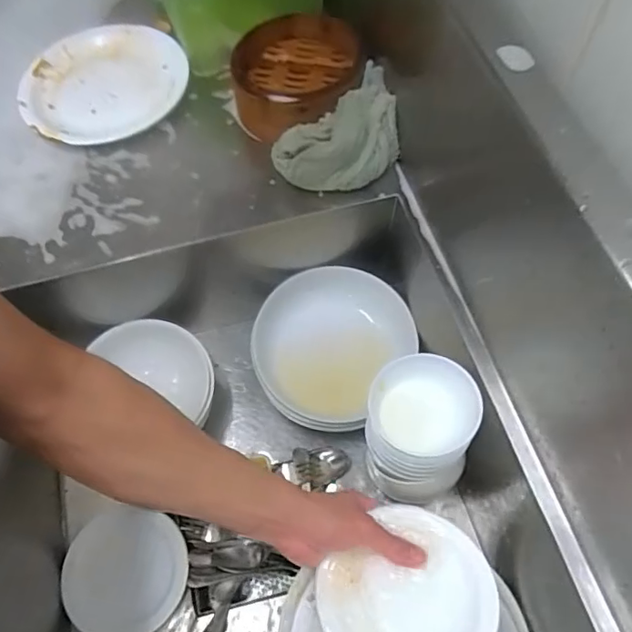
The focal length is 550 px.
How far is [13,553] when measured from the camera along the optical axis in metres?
0.603

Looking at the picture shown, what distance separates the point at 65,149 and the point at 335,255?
15.17 inches

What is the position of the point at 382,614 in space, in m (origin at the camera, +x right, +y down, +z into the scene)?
(0.058, 0.261, 0.467)

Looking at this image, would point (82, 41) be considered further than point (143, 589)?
Yes

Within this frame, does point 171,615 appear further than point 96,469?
Yes

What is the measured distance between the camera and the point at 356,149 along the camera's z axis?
62.0 centimetres

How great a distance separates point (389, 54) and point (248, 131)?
0.198 m

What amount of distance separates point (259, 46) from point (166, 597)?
0.700 m

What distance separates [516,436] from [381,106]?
38.7cm

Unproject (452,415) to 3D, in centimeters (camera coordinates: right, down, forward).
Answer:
(13.4, 10.0, 55.2)

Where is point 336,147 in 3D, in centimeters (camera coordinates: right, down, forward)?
(2.0, -18.0, 61.3)

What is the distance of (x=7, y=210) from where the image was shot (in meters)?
0.666

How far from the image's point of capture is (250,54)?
73.2cm

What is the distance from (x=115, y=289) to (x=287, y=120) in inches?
11.74

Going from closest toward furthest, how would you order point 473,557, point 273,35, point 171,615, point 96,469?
point 96,469 < point 473,557 < point 171,615 < point 273,35

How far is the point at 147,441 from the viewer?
1.321ft

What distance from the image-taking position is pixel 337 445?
0.696 metres

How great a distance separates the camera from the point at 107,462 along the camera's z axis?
390 millimetres

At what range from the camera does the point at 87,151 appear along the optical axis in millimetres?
717

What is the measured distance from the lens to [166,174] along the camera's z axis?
2.276 feet

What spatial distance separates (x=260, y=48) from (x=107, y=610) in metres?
0.726

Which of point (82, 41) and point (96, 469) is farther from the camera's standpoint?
point (82, 41)

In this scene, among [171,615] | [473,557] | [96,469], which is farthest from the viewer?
[171,615]
